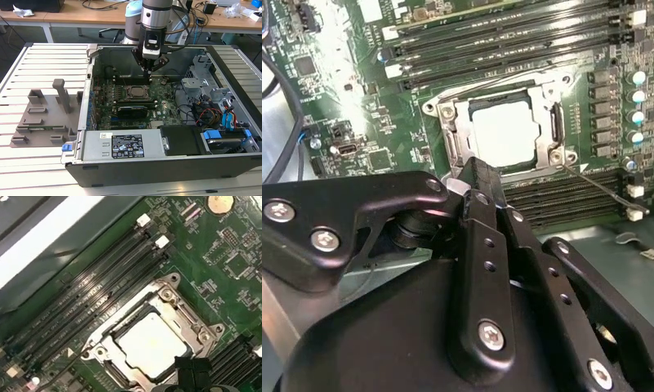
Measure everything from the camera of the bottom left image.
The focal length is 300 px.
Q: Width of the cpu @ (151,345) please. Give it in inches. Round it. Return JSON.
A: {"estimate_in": 2}
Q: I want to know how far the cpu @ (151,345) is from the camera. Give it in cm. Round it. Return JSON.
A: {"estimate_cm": 24}
